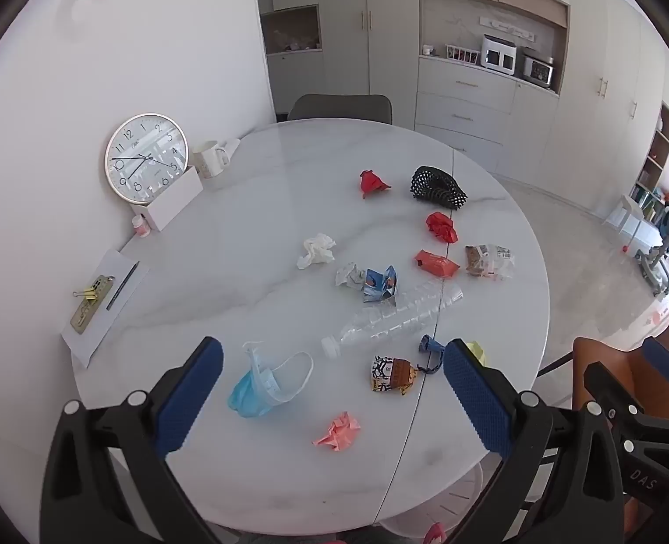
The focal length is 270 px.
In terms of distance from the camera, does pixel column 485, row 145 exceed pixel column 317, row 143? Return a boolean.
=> true
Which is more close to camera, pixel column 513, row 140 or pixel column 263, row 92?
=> pixel column 263, row 92
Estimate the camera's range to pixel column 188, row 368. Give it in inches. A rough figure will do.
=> around 3 inches
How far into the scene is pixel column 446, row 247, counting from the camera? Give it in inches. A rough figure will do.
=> around 21 inches
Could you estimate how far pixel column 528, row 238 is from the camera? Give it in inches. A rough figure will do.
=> around 21 inches
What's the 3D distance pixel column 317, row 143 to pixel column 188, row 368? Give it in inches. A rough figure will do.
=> around 36 inches
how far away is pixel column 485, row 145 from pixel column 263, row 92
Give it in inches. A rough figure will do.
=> around 75 inches
